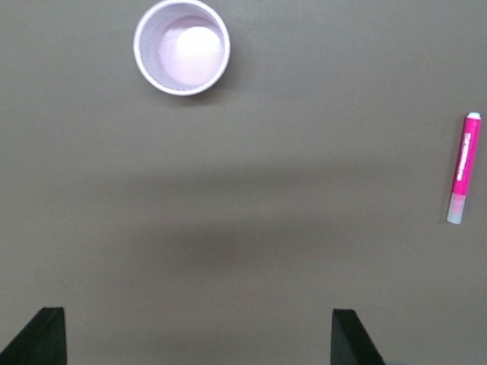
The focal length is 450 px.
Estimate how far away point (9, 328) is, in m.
0.575
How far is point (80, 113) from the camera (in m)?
0.525
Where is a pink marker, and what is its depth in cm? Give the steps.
Pixel: (466, 154)
Opposite edges: (453, 223), (475, 112)
Size in the image = √((475 - 453)² + (223 - 112)²) = 113 px
Real size ≈ 13.4 cm
Depth = focal length × real size / size in the image = 450 × 13.4 / 113 = 53.4 cm
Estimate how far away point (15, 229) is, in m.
0.551
